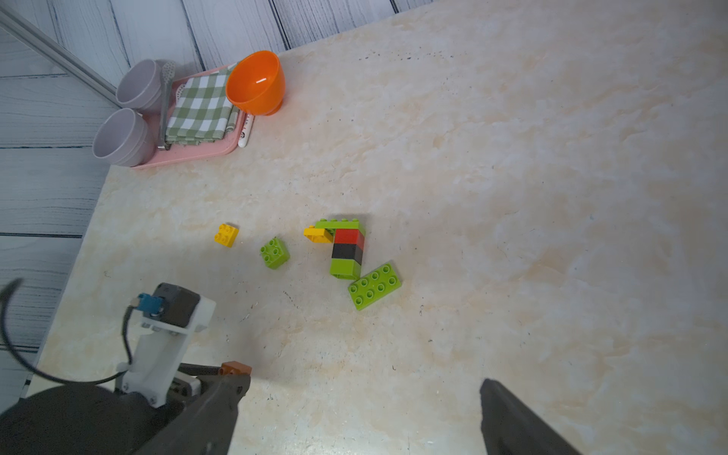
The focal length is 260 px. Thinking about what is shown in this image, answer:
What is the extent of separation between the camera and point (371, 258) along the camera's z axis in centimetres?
34.5

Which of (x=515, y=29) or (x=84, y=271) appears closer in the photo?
(x=515, y=29)

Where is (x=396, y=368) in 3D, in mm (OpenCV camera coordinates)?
(43, 137, 296)

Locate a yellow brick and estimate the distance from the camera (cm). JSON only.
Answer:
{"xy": [226, 234], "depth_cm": 42.0}

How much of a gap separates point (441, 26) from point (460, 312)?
17.03 inches

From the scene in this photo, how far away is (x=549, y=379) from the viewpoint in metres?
0.25

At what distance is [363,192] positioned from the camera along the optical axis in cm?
37.8

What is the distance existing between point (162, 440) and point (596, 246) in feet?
1.22

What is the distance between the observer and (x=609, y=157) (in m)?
0.29

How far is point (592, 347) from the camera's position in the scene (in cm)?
24.9

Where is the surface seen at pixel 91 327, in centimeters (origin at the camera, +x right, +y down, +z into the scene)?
(-48.7, 14.4, 46.3)

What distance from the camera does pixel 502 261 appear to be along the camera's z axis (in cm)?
29.5

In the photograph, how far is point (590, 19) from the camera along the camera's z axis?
13.77 inches

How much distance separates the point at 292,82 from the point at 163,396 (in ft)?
1.63

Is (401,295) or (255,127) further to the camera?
(255,127)

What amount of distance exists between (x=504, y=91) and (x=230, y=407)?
17.43 inches

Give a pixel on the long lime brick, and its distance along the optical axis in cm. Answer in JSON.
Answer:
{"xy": [374, 286], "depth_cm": 32.2}

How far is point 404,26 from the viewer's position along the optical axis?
451 mm

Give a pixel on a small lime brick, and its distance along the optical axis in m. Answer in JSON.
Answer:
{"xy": [275, 253], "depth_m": 0.367}

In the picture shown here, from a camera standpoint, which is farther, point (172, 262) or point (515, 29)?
point (172, 262)
